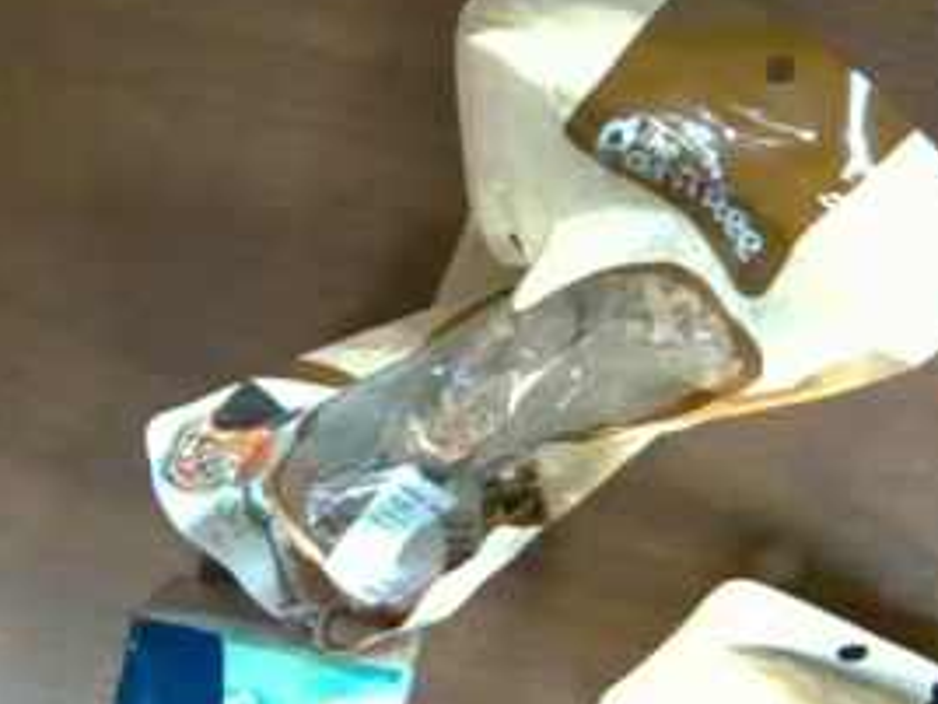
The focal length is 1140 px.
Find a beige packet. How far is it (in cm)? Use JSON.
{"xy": [736, 250], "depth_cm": 29.2}
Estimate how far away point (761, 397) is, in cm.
30.4
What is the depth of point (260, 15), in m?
0.345
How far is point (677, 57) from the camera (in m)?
0.290
